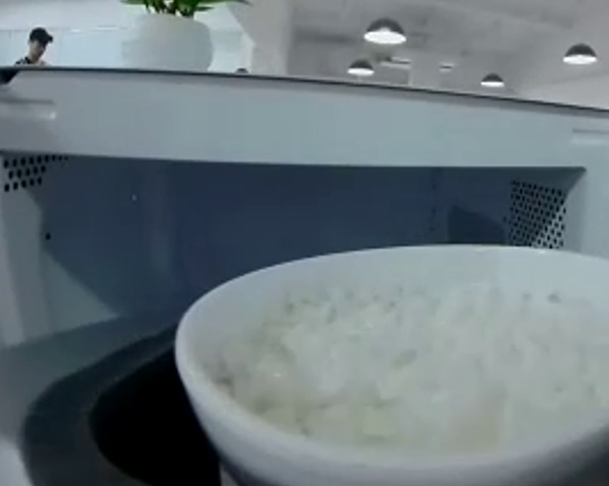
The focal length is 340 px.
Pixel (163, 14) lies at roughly 19.0 cm from the camera.
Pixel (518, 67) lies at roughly 474.2 cm from the camera.
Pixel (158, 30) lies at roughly 19.3 cm from the camera.
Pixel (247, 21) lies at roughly 323.0 cm from the camera.
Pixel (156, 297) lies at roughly 36.1 cm from the camera.
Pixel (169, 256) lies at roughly 38.6 cm from the camera.
